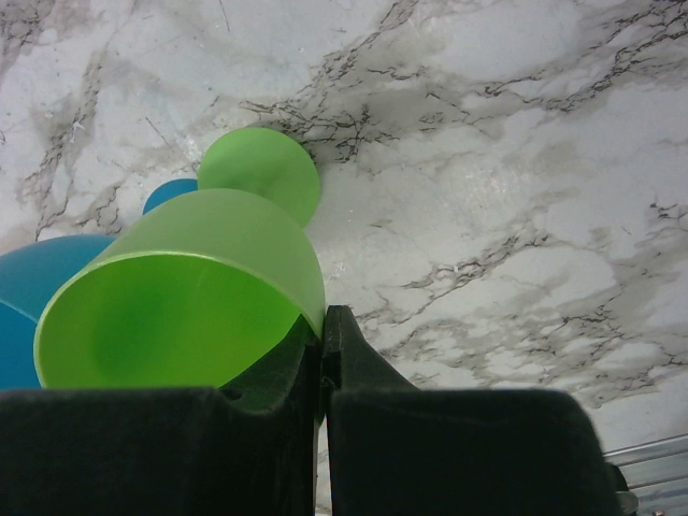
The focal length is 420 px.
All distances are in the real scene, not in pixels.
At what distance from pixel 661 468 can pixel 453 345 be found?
21.4cm

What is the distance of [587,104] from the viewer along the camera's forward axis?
241mm

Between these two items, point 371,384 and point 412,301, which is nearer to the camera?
point 371,384

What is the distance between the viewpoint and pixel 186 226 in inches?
4.55

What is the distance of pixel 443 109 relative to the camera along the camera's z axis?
249mm

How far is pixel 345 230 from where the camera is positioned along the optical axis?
0.29 metres

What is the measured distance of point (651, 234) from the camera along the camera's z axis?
26.8 cm

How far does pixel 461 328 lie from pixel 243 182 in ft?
0.60

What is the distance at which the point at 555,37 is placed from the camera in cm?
22.9

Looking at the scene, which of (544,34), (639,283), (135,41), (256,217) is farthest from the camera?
(639,283)

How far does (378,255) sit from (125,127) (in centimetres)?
18.5

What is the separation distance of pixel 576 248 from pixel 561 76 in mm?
108

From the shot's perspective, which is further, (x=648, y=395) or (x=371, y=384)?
(x=648, y=395)

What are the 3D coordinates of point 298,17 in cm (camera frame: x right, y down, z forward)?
(-2.7, -13.6, 23.6)

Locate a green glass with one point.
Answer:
(184,291)

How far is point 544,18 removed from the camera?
8.89 inches

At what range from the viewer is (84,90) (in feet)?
0.86

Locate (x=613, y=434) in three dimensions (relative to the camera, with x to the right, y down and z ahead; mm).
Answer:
(215, 141, 337)
